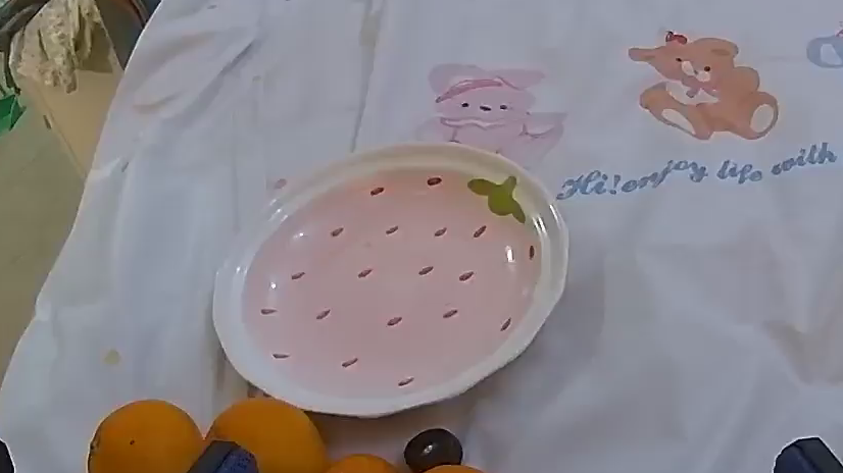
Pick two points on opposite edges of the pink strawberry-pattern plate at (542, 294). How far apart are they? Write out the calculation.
Real span ≈ 19.6 cm
Opposite edges: (216, 328), (567, 231)
Span in pixels = √((567 - 216)² + (328 - 231)²) = 364 px
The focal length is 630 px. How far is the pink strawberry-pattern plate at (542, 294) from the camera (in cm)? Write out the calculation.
Distance from the camera = focal length × real span / span in pixels = 630 × 19.6 / 364 = 33.9 cm
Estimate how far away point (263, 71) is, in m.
0.528
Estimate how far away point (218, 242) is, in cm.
37.6
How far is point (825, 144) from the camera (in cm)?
38.2
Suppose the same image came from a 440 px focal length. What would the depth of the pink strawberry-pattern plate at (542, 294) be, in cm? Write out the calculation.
Distance from the camera = focal length × real span / span in pixels = 440 × 19.6 / 364 = 23.7 cm
